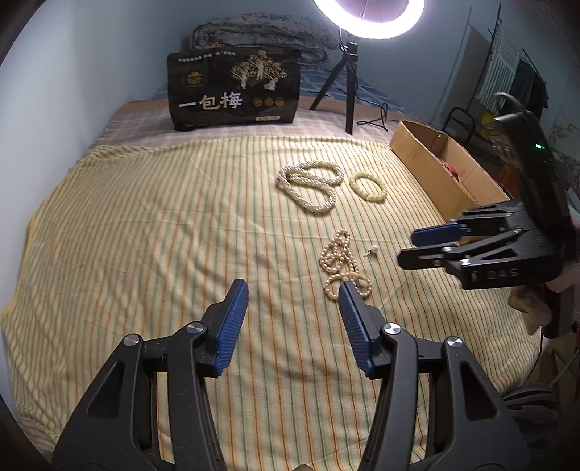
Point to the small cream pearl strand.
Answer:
[343, 265]

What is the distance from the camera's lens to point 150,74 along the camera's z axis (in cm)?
50.6

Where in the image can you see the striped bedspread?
[145,235]

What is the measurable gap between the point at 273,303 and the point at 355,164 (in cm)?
25.1

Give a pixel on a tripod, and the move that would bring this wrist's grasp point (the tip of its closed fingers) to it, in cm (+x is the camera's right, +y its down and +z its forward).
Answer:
(351, 82), offset (12.6, -33.4, 24.6)

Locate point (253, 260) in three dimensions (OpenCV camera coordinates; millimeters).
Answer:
(-33, 29, 199)

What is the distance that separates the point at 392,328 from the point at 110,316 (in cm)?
20.7

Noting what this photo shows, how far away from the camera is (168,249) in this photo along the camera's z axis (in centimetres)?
18.9

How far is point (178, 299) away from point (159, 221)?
0.300 ft

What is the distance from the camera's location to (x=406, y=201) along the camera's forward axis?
0.290 metres

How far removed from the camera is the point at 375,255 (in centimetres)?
22.1

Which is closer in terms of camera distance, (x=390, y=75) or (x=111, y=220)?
(x=111, y=220)

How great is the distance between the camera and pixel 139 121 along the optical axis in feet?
1.184

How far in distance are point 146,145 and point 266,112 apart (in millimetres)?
223

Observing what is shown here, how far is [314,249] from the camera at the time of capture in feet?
0.713

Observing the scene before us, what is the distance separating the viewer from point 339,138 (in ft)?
1.197

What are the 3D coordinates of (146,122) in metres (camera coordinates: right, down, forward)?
(-0.301, -0.221, 0.357)

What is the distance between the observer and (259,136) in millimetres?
335

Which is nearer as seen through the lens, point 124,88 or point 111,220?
point 111,220
